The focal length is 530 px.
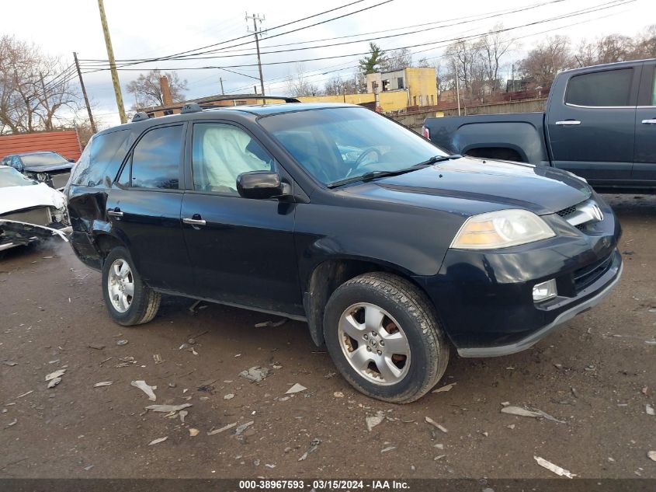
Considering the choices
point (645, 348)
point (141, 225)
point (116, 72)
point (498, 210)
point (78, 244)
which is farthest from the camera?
point (116, 72)

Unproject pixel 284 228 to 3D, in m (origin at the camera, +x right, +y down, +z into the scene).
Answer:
(-0.28, -0.11, 3.41)

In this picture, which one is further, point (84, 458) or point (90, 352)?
point (90, 352)

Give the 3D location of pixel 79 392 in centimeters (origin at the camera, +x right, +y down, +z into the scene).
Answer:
(-180, 106, 385)

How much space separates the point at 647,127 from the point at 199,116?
5089 mm

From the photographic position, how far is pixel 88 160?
5.31 meters

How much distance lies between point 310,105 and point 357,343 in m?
2.05

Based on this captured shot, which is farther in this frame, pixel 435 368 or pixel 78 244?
pixel 78 244

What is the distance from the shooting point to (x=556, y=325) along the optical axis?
9.31 feet

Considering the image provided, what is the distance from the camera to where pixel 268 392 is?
11.6 ft

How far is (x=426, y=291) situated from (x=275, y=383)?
1.36m

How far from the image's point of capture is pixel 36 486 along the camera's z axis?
9.23 feet

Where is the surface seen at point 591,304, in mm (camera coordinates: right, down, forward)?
(1479, 327, 2992)

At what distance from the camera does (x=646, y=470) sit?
2451 mm

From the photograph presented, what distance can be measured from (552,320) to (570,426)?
576 millimetres

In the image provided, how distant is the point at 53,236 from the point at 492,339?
26.6 feet

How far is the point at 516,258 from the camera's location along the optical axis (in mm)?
2738

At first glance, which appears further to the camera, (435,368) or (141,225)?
(141,225)

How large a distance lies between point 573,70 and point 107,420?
661cm

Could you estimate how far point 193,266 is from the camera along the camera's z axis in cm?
409

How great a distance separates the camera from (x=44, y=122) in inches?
1767

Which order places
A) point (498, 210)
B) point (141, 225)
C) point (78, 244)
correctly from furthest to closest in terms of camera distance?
point (78, 244)
point (141, 225)
point (498, 210)

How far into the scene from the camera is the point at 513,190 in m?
3.14
